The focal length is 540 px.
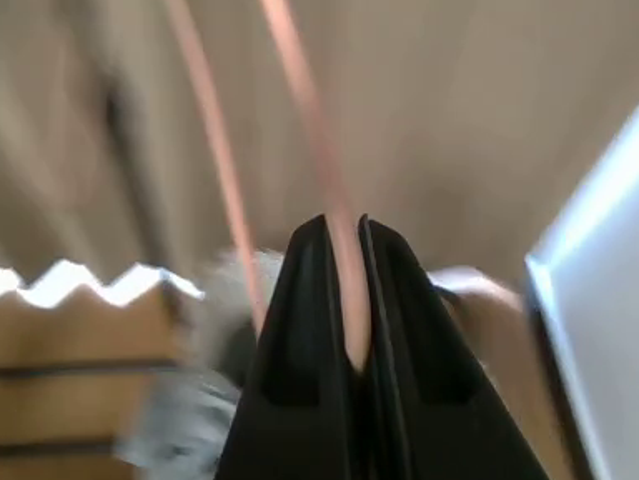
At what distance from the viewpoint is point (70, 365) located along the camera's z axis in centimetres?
105.1

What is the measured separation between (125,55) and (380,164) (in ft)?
1.591

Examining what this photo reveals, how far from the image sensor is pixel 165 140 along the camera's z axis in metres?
0.877

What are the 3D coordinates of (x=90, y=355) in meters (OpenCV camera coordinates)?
(-0.459, 0.231, 1.064)

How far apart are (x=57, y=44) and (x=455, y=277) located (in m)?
0.953

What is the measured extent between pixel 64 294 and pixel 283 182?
0.538 m

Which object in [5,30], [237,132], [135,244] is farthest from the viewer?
[135,244]

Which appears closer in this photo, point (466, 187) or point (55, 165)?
point (55, 165)

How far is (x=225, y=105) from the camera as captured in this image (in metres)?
0.834

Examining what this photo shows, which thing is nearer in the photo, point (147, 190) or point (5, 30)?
point (5, 30)

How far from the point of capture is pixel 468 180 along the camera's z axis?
43.06 inches

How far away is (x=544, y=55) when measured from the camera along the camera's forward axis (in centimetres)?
87.2

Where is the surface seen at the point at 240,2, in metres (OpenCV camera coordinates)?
(-0.102, -0.305, 0.704)

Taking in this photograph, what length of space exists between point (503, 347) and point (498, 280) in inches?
7.04

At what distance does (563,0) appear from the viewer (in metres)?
0.791

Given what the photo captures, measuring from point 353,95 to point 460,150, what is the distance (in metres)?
0.258

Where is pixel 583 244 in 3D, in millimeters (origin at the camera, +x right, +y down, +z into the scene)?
(491, 8, 1024)

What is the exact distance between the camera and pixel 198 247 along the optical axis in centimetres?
115.0

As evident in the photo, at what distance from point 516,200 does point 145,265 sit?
802mm

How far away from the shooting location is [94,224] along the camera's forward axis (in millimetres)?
1036

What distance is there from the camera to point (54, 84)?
2.487 feet

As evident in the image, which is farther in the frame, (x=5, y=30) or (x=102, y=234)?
(x=102, y=234)

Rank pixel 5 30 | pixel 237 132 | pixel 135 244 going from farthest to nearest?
pixel 135 244
pixel 237 132
pixel 5 30
